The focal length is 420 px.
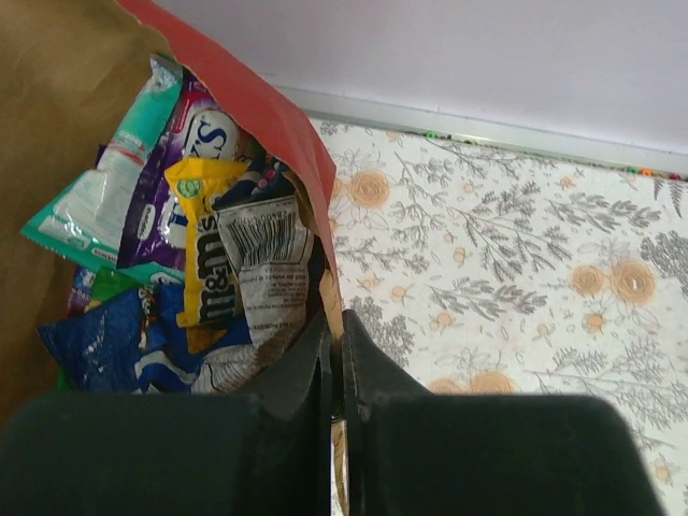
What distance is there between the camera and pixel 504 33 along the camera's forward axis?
1.026ft

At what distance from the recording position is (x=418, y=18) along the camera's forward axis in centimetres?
31.5

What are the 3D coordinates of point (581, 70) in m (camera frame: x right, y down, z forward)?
(0.189, -0.157, 0.333)

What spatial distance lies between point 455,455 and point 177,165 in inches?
10.38

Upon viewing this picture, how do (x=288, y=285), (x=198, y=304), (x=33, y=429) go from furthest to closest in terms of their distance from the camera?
(x=198, y=304) > (x=288, y=285) > (x=33, y=429)

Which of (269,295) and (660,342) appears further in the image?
(660,342)

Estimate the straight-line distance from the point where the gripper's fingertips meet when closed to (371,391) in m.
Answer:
0.073

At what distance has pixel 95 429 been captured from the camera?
32mm

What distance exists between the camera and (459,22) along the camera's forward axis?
1.020ft

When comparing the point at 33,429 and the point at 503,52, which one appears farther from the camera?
the point at 503,52

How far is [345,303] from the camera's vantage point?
1.259ft

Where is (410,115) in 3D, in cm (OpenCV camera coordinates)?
(6.4, -15.1, 42.2)

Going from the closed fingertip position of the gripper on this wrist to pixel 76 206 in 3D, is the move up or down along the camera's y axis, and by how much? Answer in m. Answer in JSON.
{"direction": "up", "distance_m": 0.056}

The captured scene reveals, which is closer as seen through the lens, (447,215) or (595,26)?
(595,26)

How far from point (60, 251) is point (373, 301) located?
24.7 centimetres

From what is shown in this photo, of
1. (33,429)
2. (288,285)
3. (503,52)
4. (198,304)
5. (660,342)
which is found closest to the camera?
(33,429)

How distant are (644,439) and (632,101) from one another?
11.41 inches

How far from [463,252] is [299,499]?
351 millimetres

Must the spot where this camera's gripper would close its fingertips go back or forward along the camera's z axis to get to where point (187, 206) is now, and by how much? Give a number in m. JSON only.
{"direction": "forward", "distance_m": 0.112}

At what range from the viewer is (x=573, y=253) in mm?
389

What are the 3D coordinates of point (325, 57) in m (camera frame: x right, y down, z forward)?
(-0.019, -0.190, 0.381)

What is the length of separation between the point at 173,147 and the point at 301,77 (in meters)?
0.200

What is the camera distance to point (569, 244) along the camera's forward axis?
0.391 metres

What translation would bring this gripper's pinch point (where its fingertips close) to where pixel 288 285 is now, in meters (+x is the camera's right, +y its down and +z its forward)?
(-0.021, -0.010, 0.033)

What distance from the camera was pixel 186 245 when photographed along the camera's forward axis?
27.2 cm

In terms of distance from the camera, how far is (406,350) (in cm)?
37.4
